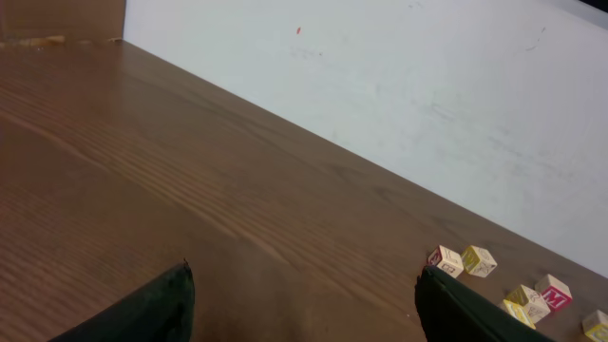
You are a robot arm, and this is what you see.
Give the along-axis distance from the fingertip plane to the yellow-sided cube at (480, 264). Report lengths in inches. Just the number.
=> 10
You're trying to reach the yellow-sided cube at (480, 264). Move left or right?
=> right
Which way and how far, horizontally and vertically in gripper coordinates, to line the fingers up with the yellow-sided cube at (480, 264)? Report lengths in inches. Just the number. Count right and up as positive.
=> 9, -9
